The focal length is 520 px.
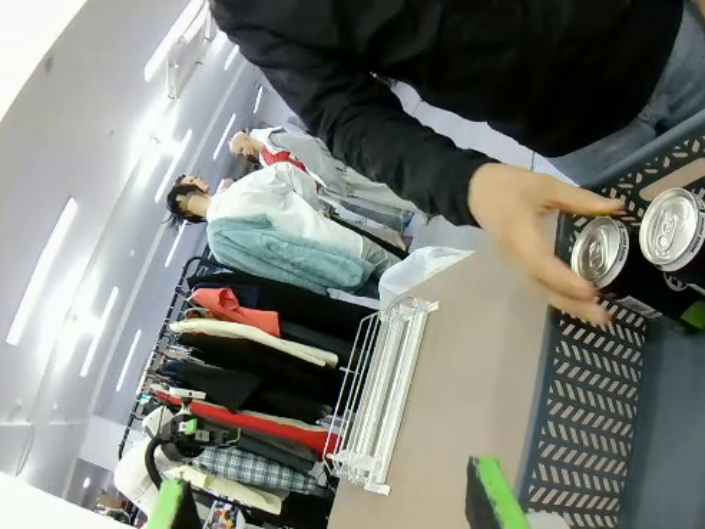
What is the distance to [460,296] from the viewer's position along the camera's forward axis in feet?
3.04

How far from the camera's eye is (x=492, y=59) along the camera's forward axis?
0.59m

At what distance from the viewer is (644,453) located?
0.40 m

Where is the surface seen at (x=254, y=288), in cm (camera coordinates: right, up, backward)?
(-41.7, -10.1, -217.8)

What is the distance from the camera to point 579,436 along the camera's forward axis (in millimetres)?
397

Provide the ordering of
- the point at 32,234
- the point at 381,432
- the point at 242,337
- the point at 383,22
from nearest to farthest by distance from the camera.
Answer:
1. the point at 383,22
2. the point at 381,432
3. the point at 242,337
4. the point at 32,234

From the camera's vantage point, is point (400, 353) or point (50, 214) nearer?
point (400, 353)

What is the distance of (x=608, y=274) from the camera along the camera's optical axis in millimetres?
374

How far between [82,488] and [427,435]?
4815mm

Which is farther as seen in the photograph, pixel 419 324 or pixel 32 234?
pixel 32 234

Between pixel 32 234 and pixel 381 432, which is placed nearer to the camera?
pixel 381 432

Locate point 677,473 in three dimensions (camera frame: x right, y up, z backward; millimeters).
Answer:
(276, -171, -352)

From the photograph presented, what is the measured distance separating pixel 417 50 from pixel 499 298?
0.39 meters

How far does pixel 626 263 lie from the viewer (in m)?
0.36

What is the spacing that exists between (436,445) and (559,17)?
63.7cm

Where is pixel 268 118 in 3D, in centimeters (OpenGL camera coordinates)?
(-96.7, 171.0, -584.0)

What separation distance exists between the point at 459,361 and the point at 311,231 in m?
1.57

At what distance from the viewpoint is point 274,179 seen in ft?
7.79

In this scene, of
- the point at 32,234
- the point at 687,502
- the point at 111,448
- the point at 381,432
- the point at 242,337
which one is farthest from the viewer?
the point at 111,448

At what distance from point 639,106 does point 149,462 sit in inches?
41.50

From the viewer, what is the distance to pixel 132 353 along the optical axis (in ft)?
16.03

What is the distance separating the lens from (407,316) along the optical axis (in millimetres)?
1095

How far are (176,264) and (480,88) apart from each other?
5055 millimetres
